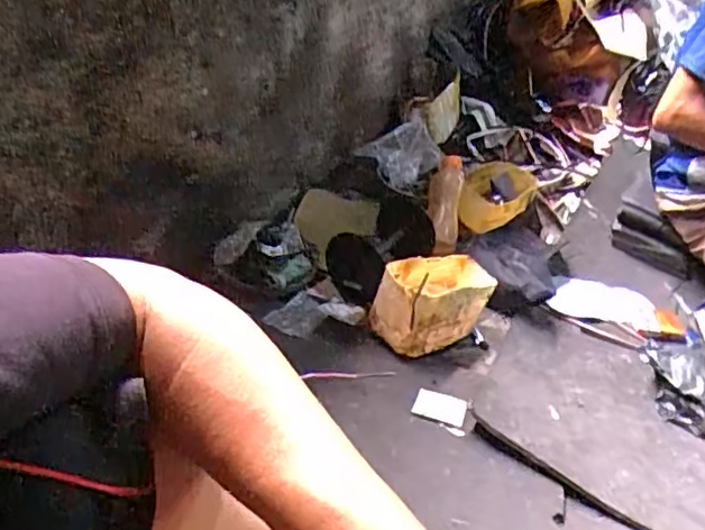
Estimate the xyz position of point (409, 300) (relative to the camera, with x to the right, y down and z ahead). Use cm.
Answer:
(8.2, 5.1, 94.4)

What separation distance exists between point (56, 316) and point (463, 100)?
158.9 centimetres

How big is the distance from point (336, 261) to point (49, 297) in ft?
2.602

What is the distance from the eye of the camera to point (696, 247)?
1280 mm

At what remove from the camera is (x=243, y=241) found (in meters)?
1.053

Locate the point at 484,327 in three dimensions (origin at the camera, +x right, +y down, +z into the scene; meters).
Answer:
(0.225, 0.106, 1.117)

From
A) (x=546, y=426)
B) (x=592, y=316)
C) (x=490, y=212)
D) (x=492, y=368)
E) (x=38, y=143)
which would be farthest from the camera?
(x=490, y=212)

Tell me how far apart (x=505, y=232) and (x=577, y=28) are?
799 mm

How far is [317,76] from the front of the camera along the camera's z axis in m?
1.269

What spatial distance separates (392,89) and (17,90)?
4.014ft

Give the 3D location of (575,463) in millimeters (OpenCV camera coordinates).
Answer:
(300, 267, 880)

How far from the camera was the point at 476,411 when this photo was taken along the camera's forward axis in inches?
35.49

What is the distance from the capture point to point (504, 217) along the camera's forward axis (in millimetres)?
1312

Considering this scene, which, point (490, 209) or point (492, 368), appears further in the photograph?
point (490, 209)

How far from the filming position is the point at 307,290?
1085 millimetres

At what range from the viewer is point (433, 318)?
948mm

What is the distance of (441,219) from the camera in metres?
1.253

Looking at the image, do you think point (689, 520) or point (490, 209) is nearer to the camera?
point (689, 520)

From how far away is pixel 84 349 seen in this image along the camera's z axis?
11.43 inches

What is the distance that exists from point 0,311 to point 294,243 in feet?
2.706

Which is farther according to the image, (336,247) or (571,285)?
(571,285)

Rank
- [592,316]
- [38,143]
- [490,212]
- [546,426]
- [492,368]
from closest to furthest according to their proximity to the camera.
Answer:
[38,143] → [546,426] → [492,368] → [592,316] → [490,212]

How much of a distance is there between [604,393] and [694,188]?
49.1 cm
